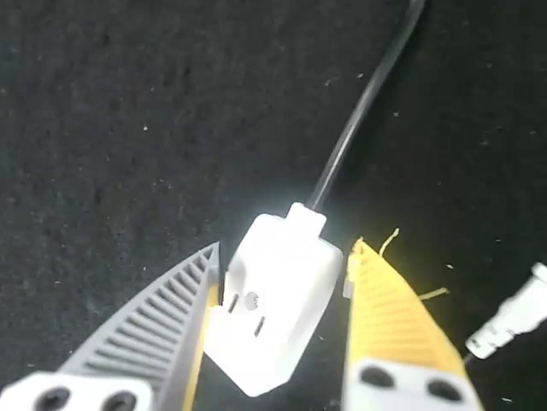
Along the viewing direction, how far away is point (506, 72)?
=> 12.9 cm.
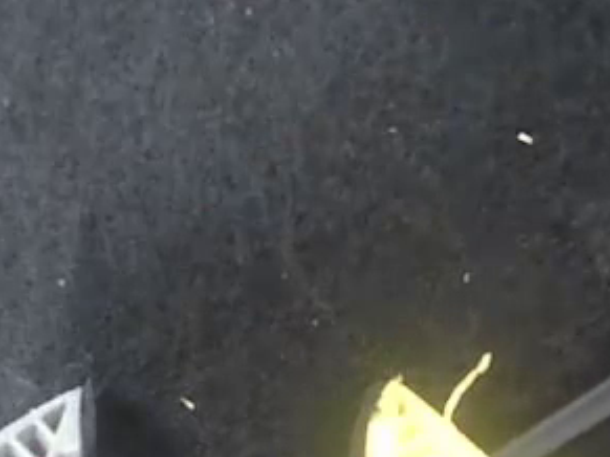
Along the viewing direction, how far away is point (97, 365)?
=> 11.9 cm.
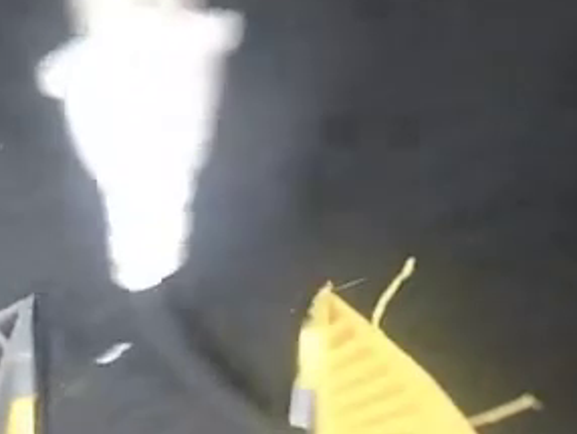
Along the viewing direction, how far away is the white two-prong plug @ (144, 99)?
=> 13.0 cm.
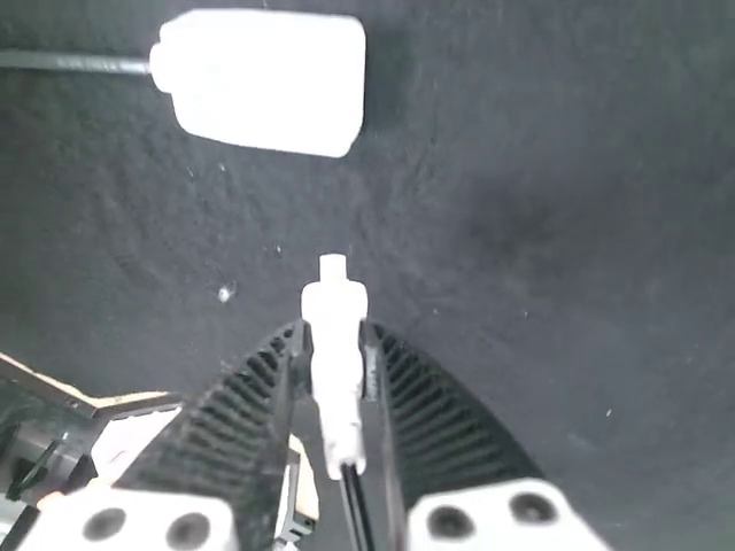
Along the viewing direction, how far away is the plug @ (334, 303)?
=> 13.1 cm.
